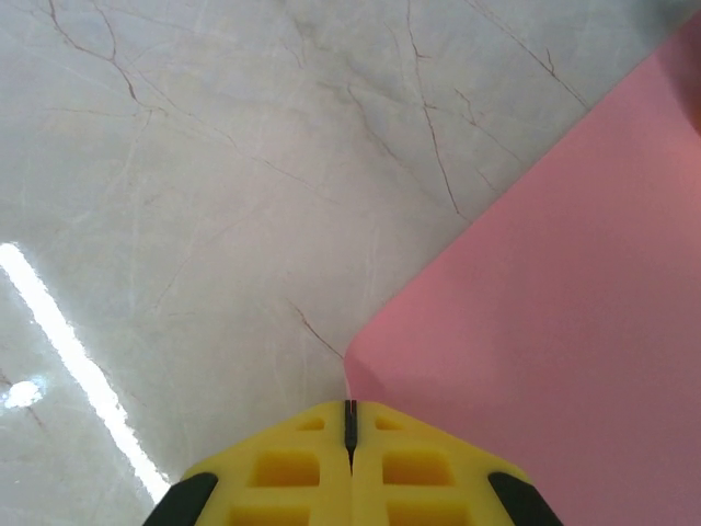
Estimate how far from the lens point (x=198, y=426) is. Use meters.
approximately 0.101 m
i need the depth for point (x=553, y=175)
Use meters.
approximately 0.117 m
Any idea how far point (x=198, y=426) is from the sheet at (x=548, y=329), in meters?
approximately 0.090 m
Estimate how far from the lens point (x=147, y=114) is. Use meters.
approximately 0.109 m
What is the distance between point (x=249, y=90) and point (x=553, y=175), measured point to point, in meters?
approximately 0.085 m
